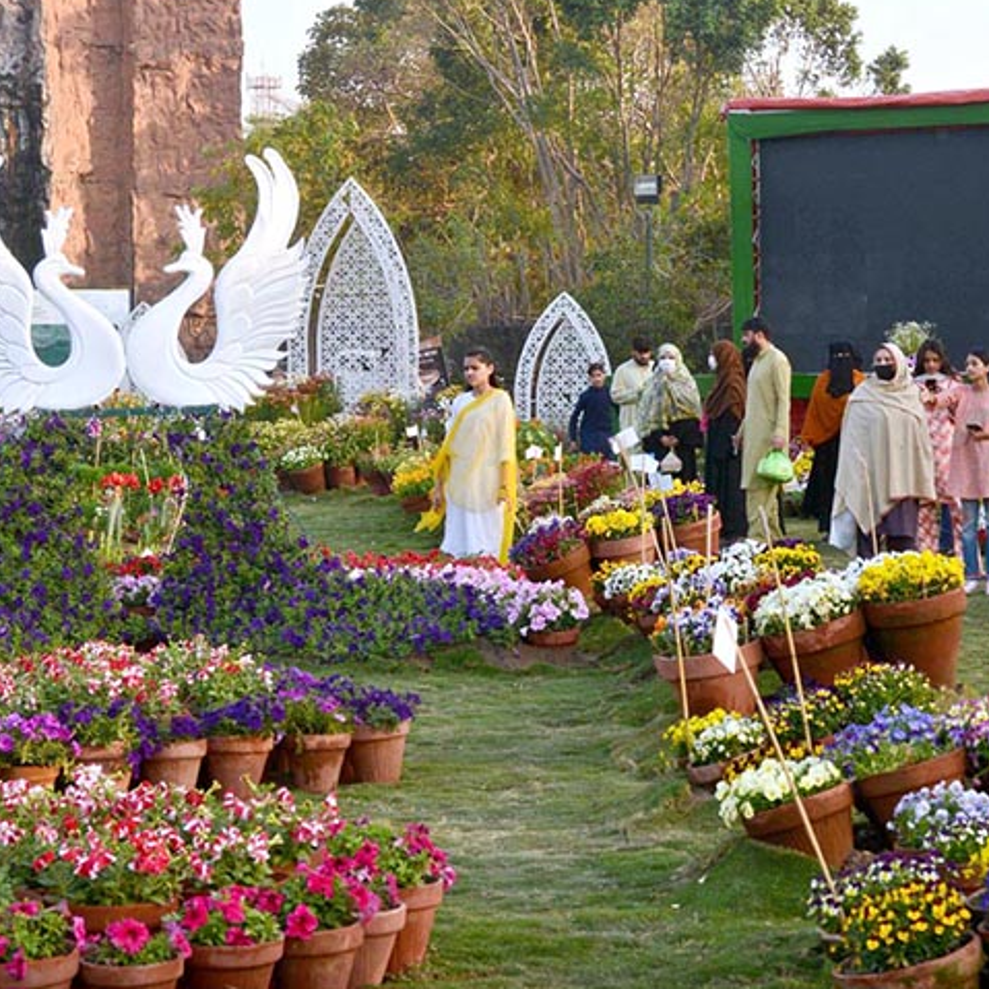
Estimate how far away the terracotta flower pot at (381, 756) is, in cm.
910.2
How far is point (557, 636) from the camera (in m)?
12.828
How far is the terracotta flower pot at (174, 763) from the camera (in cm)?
851.6
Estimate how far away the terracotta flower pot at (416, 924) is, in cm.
613.7
